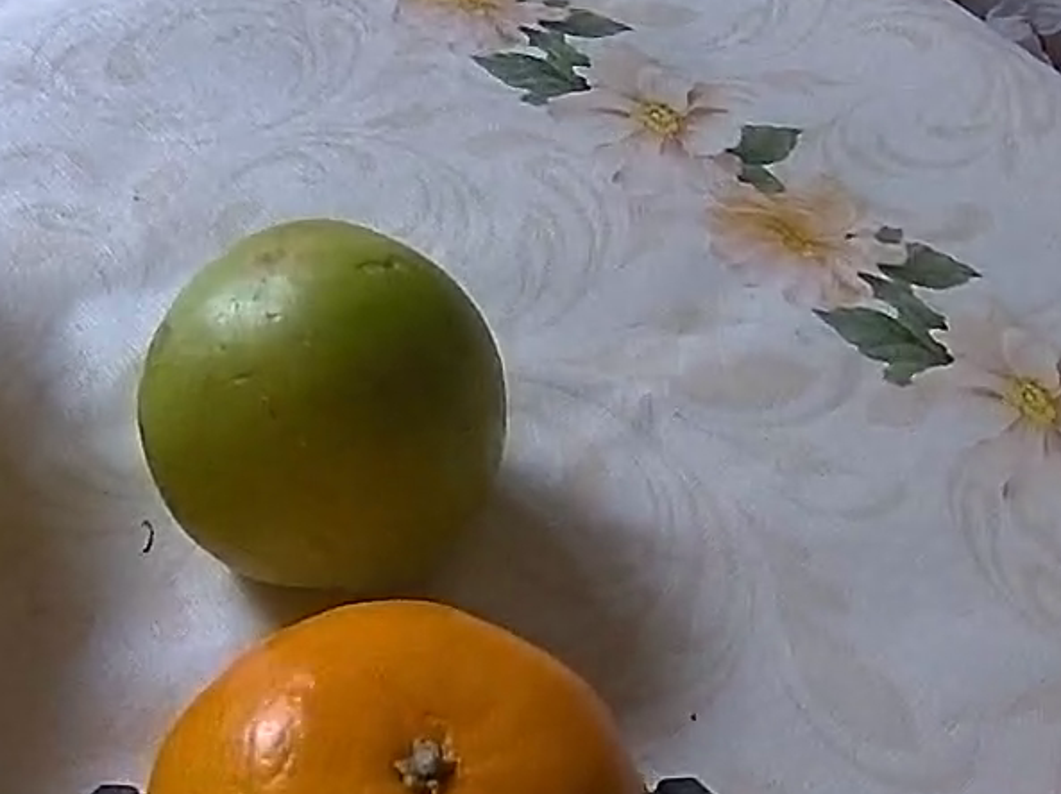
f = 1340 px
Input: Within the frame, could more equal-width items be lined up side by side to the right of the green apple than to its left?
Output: yes
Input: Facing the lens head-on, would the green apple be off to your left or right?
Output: right
